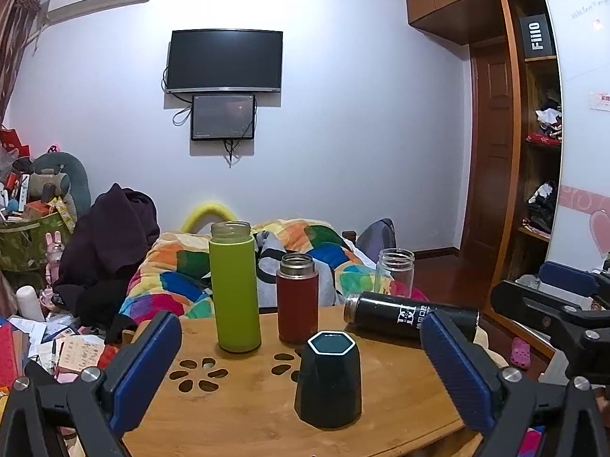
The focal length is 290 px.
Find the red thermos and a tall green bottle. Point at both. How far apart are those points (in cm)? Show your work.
Red thermos: pixel (297, 305), depth ≈ 39.7 cm
Tall green bottle: pixel (234, 285), depth ≈ 36.7 cm
Difference in the image plane ≈ 8.8 cm
Depth difference = 39.7 - 36.7 = 3.0 cm
Straight-line distance = sqrt(difference in the image plane^2 + depth difference^2) = sqrt(8.8^2 + 3.0^2) = 9.3 cm
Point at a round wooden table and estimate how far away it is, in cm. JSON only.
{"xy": [245, 425], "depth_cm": 24.9}
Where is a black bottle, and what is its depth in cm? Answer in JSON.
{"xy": [410, 319], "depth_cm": 38.9}
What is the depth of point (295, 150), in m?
1.920
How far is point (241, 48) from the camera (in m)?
1.561
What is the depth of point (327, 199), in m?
2.076
